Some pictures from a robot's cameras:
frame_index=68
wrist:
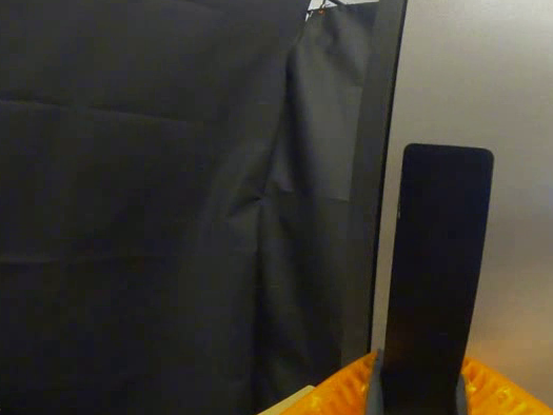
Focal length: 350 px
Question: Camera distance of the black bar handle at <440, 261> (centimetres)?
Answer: 10.5

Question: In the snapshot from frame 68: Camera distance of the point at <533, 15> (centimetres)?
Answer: 10.1

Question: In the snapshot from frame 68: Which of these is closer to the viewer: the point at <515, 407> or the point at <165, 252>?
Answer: point at <515, 407>

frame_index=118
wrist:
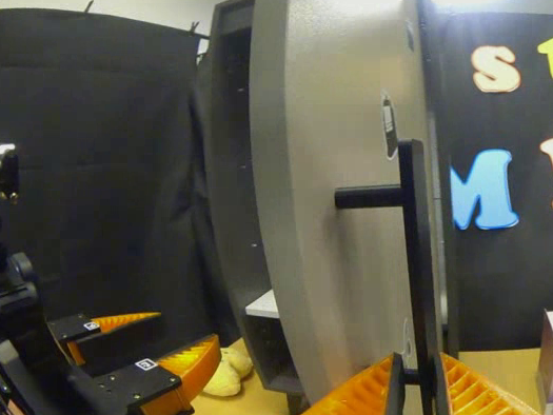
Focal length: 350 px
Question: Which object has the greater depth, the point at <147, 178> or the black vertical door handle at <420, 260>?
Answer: point at <147, 178>

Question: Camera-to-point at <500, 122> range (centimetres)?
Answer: 68.0

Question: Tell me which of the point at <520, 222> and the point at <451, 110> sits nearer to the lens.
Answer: point at <520, 222>

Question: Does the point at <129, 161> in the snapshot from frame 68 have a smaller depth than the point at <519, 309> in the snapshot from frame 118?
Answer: no

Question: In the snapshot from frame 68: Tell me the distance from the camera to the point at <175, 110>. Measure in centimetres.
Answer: 87.1

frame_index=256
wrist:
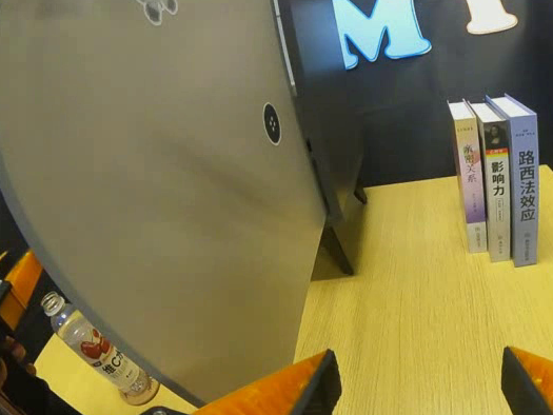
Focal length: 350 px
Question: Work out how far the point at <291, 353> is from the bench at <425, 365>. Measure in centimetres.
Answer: 17.1

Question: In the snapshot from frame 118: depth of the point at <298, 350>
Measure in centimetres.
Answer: 11.5

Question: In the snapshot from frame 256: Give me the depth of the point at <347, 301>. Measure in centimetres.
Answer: 45.9

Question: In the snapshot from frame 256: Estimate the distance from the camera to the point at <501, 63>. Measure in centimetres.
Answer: 69.4

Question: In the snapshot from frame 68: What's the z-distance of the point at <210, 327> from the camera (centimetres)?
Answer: 92.5

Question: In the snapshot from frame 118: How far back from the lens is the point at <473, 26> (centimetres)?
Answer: 78.5

